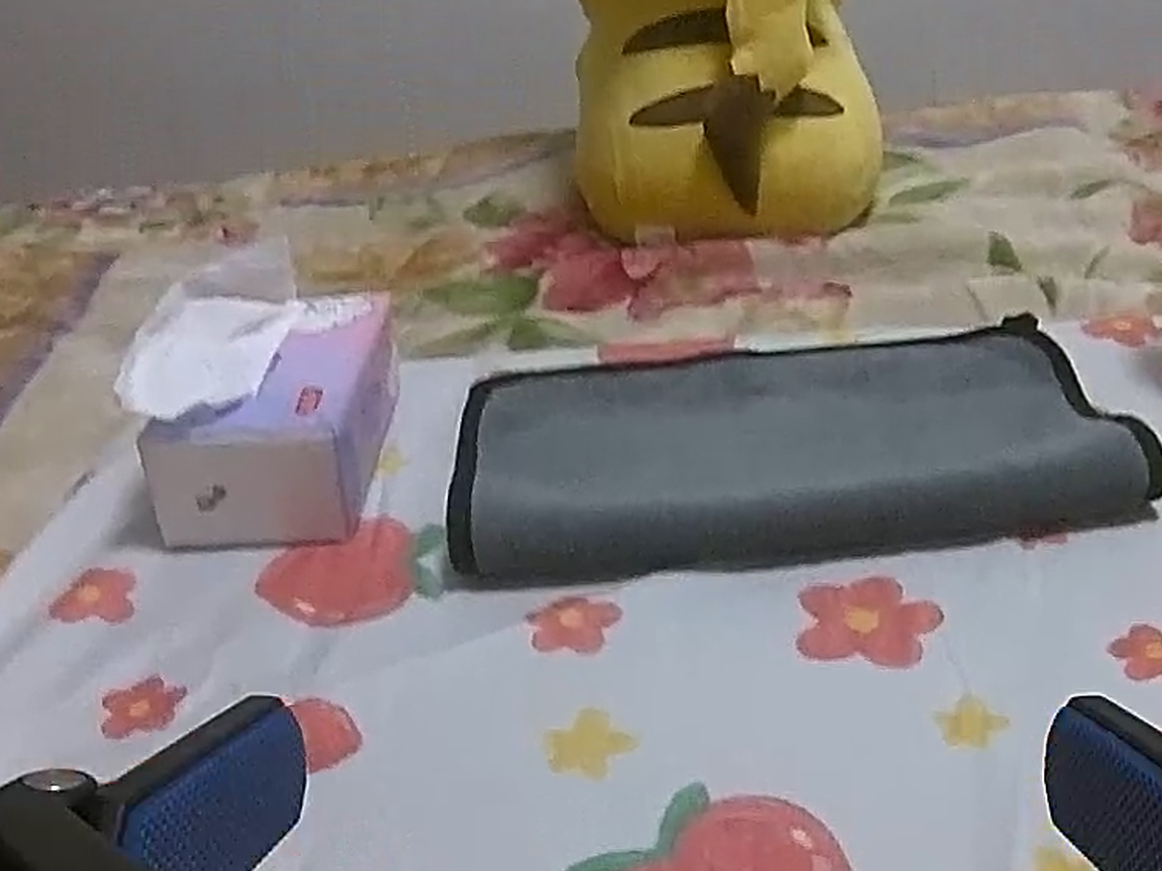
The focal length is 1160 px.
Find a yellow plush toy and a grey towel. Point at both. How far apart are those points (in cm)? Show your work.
Yellow plush toy: pixel (728, 112), depth: about 77.5 cm
Grey towel: pixel (591, 476), depth: about 48.6 cm
Offset across the image: about 25.1 cm
Depth offset = 77.5 - 48.6 = 28.9 cm
Distance = sqrt(offset across the image^2 + depth offset^2) = sqrt(25.1^2 + 28.9^2) = 38.3 cm
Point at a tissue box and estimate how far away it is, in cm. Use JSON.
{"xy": [281, 462], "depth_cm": 45.8}
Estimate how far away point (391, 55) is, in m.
1.72
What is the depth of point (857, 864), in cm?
31.5
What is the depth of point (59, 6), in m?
1.59
